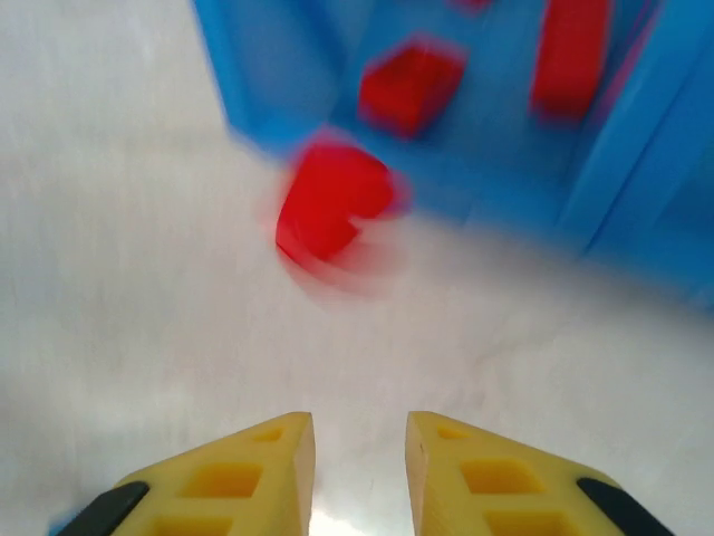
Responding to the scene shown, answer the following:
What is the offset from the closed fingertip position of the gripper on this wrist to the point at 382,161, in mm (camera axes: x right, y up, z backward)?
(10, 77, -78)

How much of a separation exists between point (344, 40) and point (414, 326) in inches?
6.01

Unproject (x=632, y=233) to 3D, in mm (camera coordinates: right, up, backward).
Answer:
(87, 11, -136)

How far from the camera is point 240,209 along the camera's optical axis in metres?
0.252

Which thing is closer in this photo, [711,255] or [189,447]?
[711,255]

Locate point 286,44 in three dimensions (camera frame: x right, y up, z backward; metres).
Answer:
(-0.028, 0.098, -0.189)

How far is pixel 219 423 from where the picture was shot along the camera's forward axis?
23.6 centimetres

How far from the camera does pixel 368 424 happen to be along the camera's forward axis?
214 millimetres

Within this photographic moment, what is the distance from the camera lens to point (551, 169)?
20.4 cm

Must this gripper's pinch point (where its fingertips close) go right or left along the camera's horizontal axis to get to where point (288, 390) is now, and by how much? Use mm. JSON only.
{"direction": "left", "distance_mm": 34}

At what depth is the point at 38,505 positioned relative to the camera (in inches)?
10.25

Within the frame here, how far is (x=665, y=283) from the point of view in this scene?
0.147 m

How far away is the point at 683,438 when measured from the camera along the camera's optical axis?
7.02 inches

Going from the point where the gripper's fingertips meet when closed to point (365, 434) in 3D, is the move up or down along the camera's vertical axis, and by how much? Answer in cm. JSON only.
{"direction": "down", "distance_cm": 4.6}

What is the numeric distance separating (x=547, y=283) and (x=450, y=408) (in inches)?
2.89

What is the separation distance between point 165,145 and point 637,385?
0.933 ft

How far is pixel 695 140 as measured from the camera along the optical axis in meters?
0.107

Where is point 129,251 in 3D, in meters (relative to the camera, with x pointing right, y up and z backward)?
(-0.137, 0.011, -0.269)

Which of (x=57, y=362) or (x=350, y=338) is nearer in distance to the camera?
(x=350, y=338)

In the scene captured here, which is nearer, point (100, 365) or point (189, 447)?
point (189, 447)

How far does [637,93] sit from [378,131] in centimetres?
12.8

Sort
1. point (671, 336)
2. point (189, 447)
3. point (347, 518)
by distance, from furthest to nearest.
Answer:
point (189, 447) > point (347, 518) > point (671, 336)

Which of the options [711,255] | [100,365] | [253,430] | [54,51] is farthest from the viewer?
[54,51]

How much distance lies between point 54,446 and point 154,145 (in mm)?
194

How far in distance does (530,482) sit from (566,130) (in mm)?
185

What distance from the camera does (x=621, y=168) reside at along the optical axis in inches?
4.75

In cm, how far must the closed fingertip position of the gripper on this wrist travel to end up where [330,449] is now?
13.7
